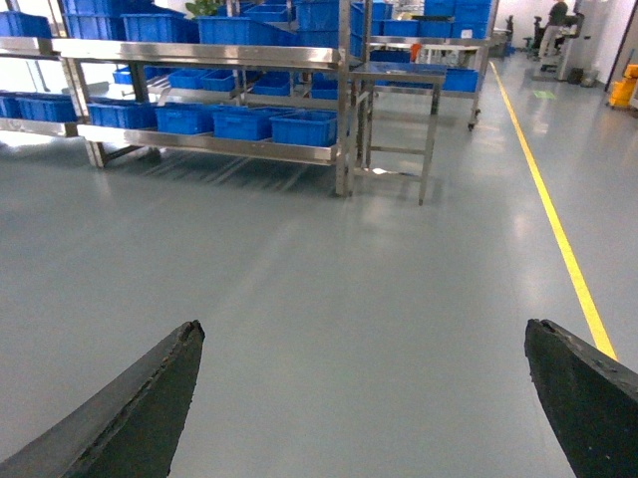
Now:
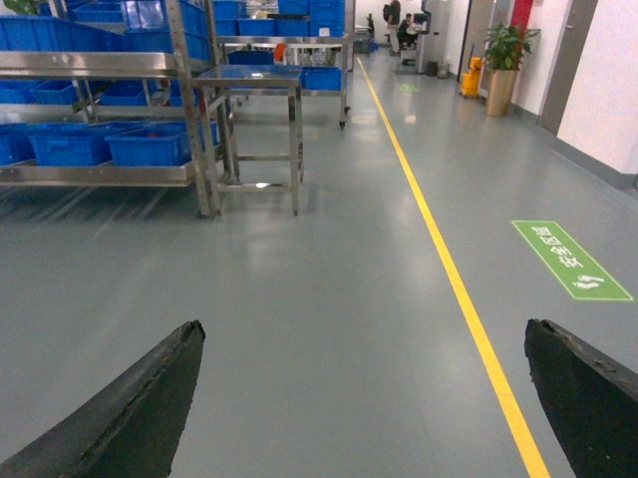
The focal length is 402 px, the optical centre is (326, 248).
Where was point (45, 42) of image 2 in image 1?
[240, 37]
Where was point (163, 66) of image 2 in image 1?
[329, 59]
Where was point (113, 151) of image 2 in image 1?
[274, 130]
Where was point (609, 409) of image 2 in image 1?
on the gripper
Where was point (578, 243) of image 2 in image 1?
out of view
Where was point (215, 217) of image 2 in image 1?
[347, 197]
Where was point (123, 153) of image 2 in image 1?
[282, 132]
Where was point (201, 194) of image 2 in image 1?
[339, 175]
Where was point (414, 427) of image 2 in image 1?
[523, 398]
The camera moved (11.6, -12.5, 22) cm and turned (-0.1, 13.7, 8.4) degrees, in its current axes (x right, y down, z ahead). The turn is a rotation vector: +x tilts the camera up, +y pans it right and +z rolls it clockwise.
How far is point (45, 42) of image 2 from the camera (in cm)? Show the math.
In image 1: (240, 37)
Lens distortion: small
With the camera's turn undone = (240, 37) rotated by (0.1, -13.7, -8.4) degrees = (98, 39)
Parallax in x = 98 − 45 = 53 px
Pixels from centre = 98 − 326 = -228 px
Depth = (focal length × move right − pixels from centre × move ahead) ÷ parallax = (402 × 11.6 − (-228) × 22) ÷ 53 = (4663.2 − (-5016)) ÷ 53 = 9679.2 ÷ 53 = 182.6 cm
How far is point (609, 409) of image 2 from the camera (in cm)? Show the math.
In image 1: it moves with the camera, so can't triangulate
Depth ≈ 7.5 cm
